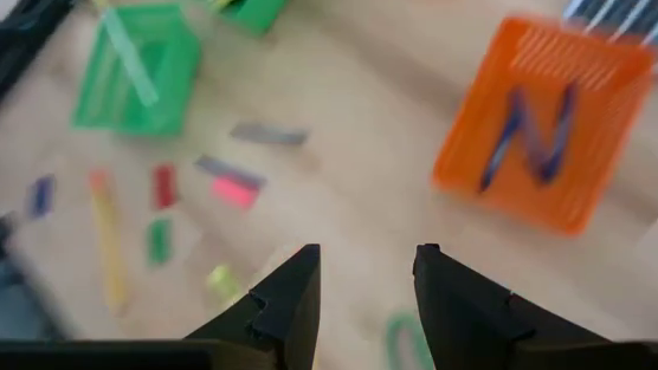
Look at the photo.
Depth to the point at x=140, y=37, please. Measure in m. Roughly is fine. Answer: Maybe 0.49 meters.
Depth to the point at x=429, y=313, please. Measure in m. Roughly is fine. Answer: Maybe 0.09 meters.
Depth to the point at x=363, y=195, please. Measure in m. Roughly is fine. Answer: Maybe 0.37 meters.
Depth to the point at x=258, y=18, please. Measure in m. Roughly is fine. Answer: Maybe 0.43 meters.
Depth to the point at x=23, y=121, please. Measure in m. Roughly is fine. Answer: Maybe 0.55 meters.
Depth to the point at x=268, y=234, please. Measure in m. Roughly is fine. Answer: Maybe 0.39 meters.
